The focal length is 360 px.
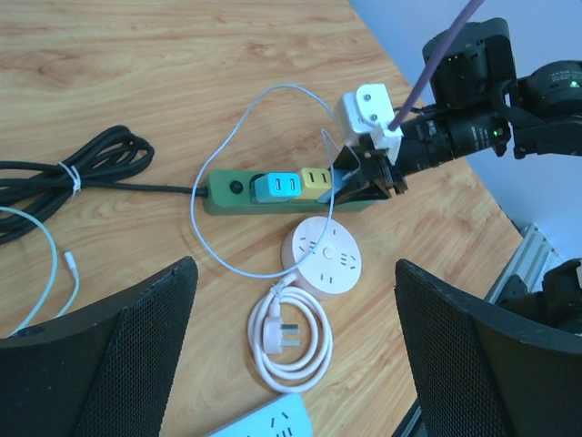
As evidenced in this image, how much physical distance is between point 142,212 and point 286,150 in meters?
0.225

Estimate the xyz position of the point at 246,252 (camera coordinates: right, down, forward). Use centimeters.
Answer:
(-5.8, 3.6, 41.0)

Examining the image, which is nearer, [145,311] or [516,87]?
[145,311]

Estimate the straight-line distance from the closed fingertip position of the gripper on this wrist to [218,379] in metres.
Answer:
0.241

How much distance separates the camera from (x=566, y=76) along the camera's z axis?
1.006 ft

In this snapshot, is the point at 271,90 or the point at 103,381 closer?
the point at 103,381

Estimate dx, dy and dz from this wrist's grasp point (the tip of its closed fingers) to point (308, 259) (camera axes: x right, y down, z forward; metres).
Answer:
(0.015, 0.023, 0.265)

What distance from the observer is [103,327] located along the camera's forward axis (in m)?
0.080

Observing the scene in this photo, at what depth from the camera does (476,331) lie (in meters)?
0.082

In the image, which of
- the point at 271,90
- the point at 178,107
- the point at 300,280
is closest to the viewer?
the point at 300,280

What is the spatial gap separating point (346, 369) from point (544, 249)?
618 millimetres

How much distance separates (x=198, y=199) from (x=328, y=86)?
14.04 inches

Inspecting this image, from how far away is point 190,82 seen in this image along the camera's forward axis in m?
0.477

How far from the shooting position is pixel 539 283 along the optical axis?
705 millimetres

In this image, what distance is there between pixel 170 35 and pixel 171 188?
0.826ft

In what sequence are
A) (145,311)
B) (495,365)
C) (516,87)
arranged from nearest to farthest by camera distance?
(495,365)
(145,311)
(516,87)

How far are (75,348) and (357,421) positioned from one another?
0.391m

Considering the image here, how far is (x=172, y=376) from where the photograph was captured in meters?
0.123

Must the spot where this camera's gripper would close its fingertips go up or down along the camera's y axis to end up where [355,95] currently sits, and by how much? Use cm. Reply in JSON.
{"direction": "up", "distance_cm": 12.8}

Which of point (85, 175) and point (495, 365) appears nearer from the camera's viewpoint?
point (495, 365)

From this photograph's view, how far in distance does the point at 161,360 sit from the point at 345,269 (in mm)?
337

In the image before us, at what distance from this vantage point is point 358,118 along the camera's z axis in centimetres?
29.9

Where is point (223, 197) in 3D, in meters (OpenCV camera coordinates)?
(-0.081, -0.026, 0.391)

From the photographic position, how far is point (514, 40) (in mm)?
693

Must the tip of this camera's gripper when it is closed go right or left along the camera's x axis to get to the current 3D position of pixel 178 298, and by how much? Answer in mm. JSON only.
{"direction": "left", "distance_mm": 42}

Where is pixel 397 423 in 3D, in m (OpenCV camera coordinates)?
(0.118, 0.237, 0.412)

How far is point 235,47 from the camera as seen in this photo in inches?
21.75
